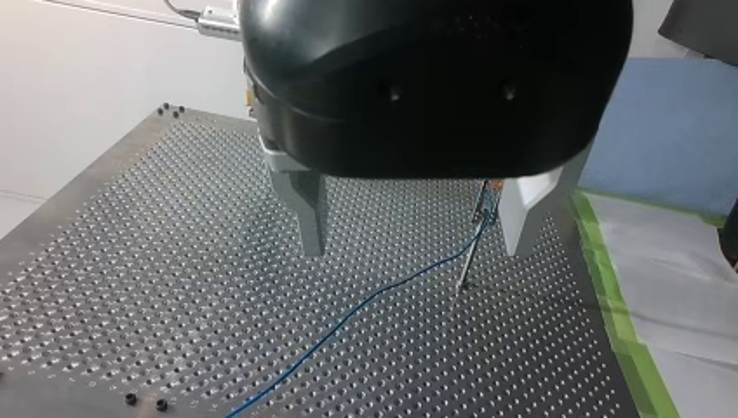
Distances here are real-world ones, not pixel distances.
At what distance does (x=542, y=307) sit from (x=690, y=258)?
15.33 inches

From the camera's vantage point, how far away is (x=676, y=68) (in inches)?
53.38

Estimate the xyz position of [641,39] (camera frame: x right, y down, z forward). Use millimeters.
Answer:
(762, -533, 1519)

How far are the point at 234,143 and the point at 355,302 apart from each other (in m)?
0.456

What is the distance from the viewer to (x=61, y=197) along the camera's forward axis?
0.751 metres

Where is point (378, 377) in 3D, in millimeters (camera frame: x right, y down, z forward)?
(4, 166, 580)

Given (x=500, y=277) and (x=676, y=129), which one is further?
(x=676, y=129)

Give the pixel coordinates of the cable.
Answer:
(366,300)

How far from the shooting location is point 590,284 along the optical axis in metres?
0.789

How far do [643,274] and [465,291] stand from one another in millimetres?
328

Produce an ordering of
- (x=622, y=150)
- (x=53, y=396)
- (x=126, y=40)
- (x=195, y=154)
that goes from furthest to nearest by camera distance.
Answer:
(x=126, y=40), (x=622, y=150), (x=195, y=154), (x=53, y=396)

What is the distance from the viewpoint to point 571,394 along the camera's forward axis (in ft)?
1.987

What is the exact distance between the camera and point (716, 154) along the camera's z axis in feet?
3.967

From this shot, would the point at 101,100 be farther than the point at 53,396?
Yes

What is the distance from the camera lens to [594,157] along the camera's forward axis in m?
1.242

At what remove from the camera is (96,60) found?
1.507 metres

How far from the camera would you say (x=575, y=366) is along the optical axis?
642 millimetres

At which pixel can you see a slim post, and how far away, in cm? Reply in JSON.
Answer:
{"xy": [465, 265], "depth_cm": 72.0}

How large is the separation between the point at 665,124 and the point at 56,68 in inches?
64.93
